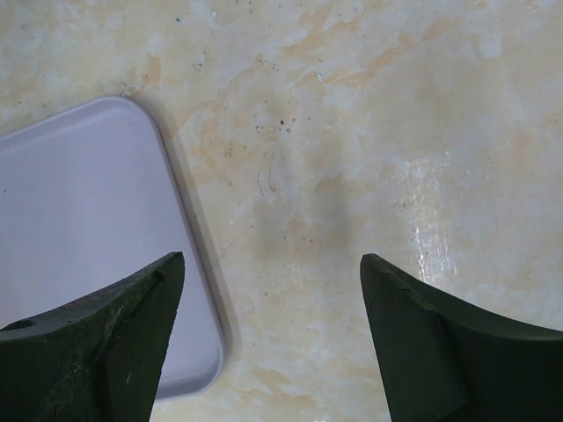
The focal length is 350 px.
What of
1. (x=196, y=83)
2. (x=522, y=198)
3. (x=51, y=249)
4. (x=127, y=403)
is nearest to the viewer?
(x=127, y=403)

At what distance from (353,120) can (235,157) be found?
0.082m

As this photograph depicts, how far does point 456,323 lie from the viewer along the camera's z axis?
7.4cm

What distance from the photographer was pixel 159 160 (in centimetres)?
24.4

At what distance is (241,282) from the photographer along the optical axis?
246 millimetres

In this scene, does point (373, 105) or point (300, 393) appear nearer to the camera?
point (373, 105)

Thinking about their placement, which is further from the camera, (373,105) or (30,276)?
(30,276)

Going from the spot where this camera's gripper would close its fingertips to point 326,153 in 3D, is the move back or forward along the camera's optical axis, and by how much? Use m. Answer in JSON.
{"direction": "forward", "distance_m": 0.079}

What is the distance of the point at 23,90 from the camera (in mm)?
259

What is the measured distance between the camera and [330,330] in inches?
9.38

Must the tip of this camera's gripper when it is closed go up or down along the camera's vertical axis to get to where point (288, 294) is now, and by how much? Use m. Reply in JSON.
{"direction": "down", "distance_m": 0.036}

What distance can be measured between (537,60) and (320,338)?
221 millimetres

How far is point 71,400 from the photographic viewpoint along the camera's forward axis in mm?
68

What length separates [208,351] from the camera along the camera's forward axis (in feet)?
0.823

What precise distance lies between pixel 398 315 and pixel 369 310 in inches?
1.31

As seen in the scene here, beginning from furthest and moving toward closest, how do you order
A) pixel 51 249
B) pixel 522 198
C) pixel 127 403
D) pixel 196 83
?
1. pixel 51 249
2. pixel 196 83
3. pixel 522 198
4. pixel 127 403

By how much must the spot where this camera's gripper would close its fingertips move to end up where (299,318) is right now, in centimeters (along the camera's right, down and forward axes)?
(1.6, 5.3, 9.2)

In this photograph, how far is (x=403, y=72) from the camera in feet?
0.706

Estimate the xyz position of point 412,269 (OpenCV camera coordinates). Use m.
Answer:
(0.086, 0.037, 0.225)

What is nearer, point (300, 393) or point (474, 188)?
point (474, 188)

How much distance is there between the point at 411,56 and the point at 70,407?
0.771ft

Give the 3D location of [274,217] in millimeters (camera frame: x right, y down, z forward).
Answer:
(-5, 3, 237)

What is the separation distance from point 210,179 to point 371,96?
121 millimetres

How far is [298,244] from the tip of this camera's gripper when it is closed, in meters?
0.089

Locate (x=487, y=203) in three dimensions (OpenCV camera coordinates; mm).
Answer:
(129, -6, 214)

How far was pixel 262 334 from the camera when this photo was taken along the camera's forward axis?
247 millimetres

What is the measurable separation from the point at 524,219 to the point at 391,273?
0.496 feet
